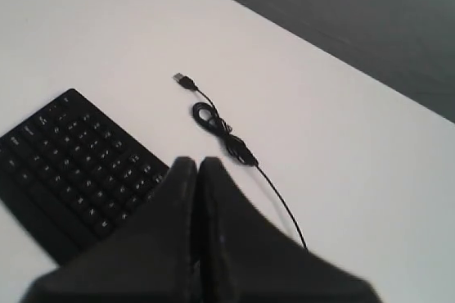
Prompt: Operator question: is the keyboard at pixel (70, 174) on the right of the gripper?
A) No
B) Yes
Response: A)

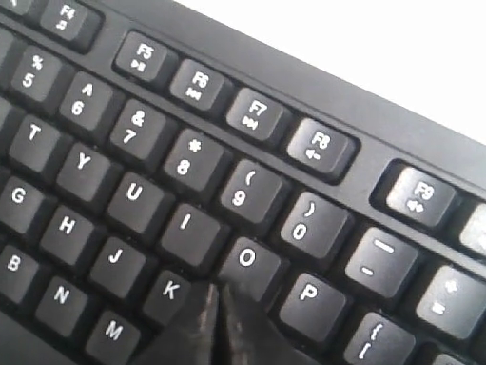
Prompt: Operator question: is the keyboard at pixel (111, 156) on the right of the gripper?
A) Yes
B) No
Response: B)

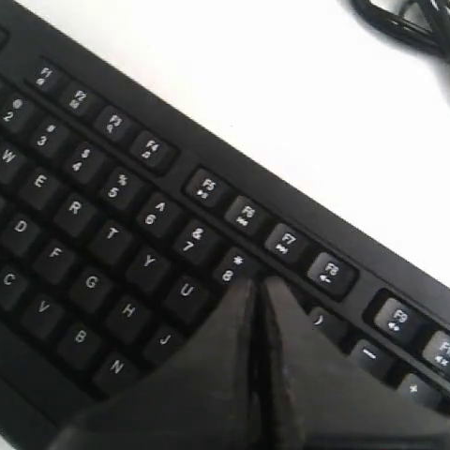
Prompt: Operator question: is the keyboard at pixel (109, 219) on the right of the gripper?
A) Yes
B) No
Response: B)

